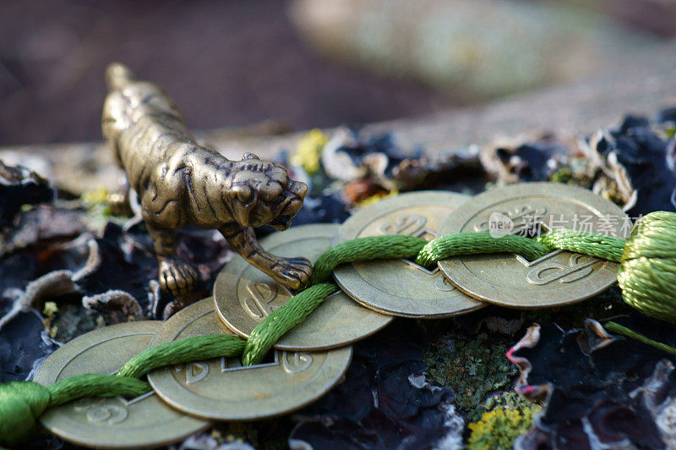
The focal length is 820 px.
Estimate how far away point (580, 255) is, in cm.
10.6
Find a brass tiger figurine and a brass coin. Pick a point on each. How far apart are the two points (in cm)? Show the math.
Brass tiger figurine: at (196, 184), depth ~ 10.3 cm
Brass coin: at (237, 380), depth ~ 9.6 cm
Difference in the image plane ~ 2.4 cm
Depth difference = 10.3 - 9.6 = 0.7 cm
Straight-line distance = sqrt(difference in the image plane**2 + depth difference**2) = sqrt(2.4**2 + 0.7**2) = 2.5 cm
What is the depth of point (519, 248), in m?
0.107
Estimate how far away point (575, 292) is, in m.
0.101
